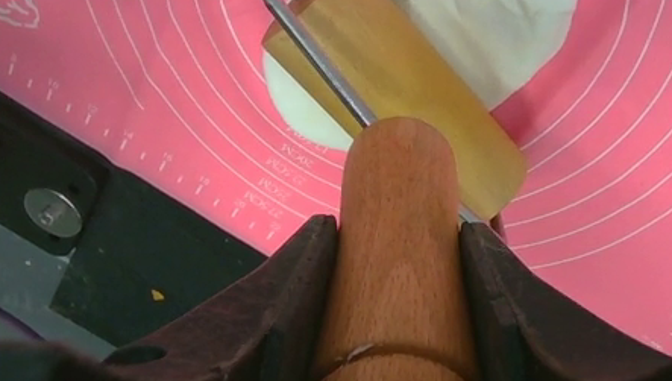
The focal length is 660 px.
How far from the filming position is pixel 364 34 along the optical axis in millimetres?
199

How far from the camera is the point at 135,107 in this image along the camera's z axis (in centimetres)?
29.5

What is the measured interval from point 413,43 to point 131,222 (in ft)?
0.64

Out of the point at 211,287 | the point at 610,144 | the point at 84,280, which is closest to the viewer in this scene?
the point at 610,144

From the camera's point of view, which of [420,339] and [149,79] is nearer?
[420,339]

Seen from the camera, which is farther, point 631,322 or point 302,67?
point 631,322

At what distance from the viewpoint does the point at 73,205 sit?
13.09 inches

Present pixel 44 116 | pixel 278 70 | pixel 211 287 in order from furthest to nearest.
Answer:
1. pixel 211 287
2. pixel 44 116
3. pixel 278 70

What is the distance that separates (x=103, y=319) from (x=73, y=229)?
7.4cm

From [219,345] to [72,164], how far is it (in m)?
0.26

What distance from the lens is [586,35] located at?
214mm

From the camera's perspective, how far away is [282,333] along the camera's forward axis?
0.276ft

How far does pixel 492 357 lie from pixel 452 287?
0.03 metres

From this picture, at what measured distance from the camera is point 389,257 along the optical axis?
0.12 m

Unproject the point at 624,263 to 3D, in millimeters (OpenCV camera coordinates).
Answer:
(121, 31, 266)

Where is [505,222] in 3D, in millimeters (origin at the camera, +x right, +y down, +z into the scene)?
(71, 13, 272)

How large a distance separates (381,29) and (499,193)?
0.07 meters

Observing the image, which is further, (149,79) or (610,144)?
(149,79)

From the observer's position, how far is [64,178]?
0.32 meters

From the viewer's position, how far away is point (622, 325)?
28.6 cm

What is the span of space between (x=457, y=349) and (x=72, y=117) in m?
0.25

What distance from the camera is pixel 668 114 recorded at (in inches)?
8.73

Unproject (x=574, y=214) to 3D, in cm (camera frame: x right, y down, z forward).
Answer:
(9.7, 1.0, 25.9)
